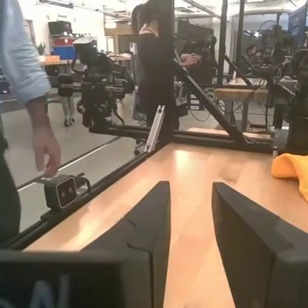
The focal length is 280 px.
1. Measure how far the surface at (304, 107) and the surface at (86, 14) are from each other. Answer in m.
roughly 4.248 m
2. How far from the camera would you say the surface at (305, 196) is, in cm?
roughly 48.6 cm
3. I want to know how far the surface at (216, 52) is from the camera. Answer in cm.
roughly 219.4 cm
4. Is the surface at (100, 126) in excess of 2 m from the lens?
nope
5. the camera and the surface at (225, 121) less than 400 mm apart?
nope
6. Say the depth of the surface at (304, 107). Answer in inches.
roughly 24.0 in
